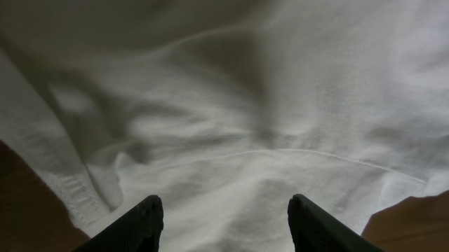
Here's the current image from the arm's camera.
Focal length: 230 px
**Question:** What's the distance from my viewpoint to the white fabric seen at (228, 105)? Give it in inches. No need to be exact. Number only.
**Answer:** 4

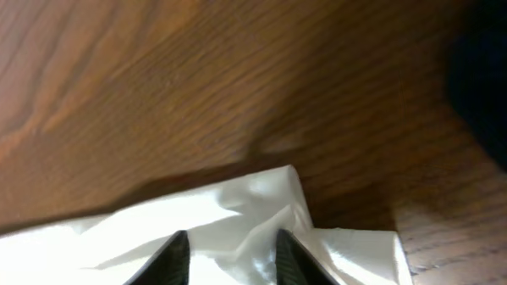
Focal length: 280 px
**Question:** What's the distance from my viewpoint to the white fabric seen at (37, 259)? Give it in inches. No need to be exact. Number only.
**Answer:** 9

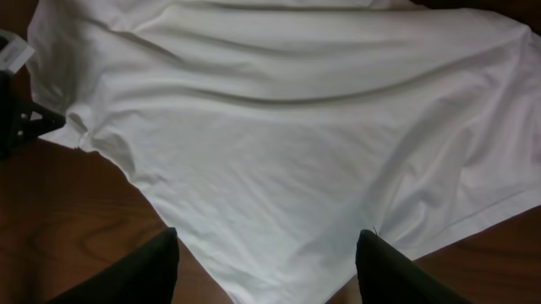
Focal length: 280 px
**Question:** What's the distance from my viewpoint to the white fabric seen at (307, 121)? Give it in inches. No need to be exact. Number only.
**Answer:** 13

